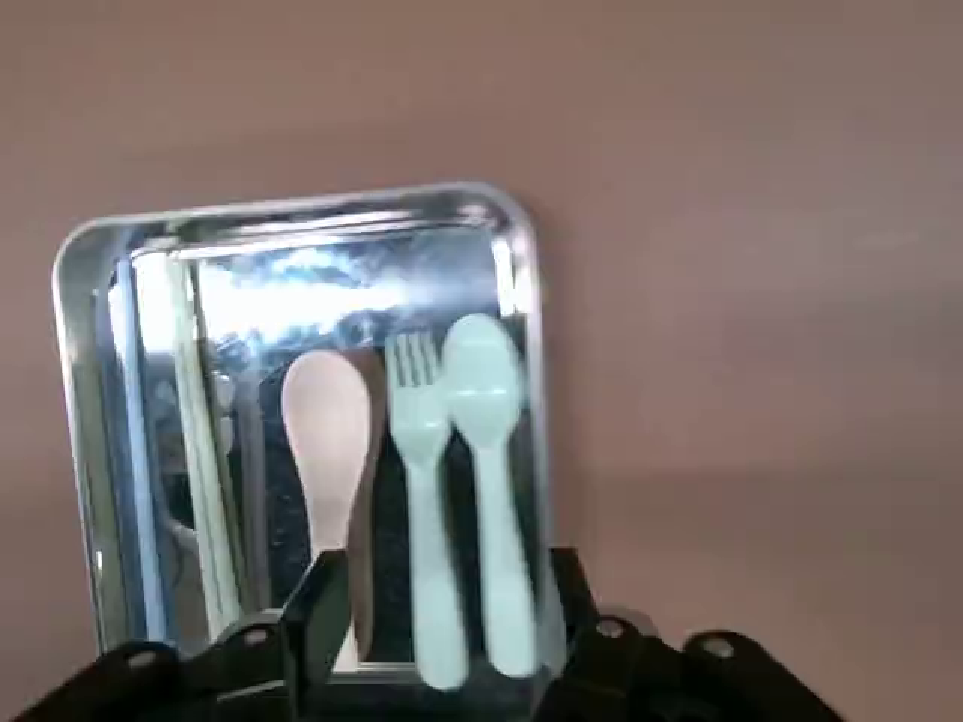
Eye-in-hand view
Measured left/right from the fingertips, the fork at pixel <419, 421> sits 2.0 cm to the left.
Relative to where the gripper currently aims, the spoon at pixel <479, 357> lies 0.6 cm to the right and 4.7 cm up.
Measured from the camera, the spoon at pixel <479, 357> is 24.3 cm away.
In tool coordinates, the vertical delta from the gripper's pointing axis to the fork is 1.8 cm up.
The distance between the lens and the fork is 25.1 cm.
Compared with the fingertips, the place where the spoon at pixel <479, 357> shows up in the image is higher.
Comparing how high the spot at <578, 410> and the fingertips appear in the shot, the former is higher.
